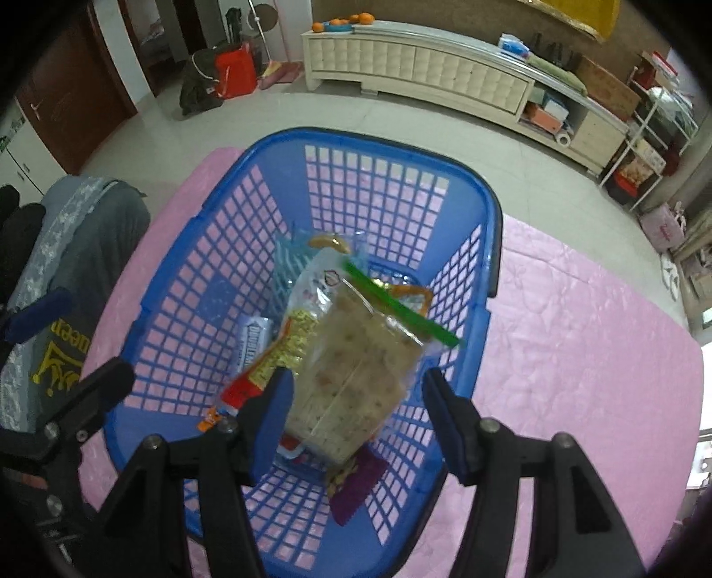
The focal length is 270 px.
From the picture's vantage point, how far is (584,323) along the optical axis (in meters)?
0.25

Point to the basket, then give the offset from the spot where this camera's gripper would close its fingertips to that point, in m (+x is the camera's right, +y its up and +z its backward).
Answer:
(374, 138), offset (0.010, 0.151, -0.036)

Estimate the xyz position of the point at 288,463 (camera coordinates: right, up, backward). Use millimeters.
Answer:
(-59, -137, -196)

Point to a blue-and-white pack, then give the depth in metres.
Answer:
(251,342), 0.206 metres

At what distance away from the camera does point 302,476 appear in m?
0.19

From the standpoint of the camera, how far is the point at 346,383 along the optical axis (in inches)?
7.03

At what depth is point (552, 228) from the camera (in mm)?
832

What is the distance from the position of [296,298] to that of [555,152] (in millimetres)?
1581

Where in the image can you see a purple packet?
[356, 494]

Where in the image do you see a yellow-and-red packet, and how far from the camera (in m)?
(285, 347), 0.186 m

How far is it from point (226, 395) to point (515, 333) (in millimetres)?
268

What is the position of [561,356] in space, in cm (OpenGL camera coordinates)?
(22.4, -6.0, -23.4)

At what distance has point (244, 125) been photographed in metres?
1.05

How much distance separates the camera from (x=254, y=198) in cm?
18.8

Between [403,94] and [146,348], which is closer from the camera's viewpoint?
[146,348]

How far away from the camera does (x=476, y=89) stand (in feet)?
2.92

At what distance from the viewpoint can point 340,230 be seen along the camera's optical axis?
0.25 meters

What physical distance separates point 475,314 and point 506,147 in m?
1.29

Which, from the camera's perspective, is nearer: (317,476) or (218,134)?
(317,476)

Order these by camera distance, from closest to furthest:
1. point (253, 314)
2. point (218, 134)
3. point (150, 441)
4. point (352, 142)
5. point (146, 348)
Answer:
point (150, 441)
point (146, 348)
point (352, 142)
point (253, 314)
point (218, 134)

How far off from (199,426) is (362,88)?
151.3cm

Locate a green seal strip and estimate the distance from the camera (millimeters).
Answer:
(399, 309), 189 millimeters
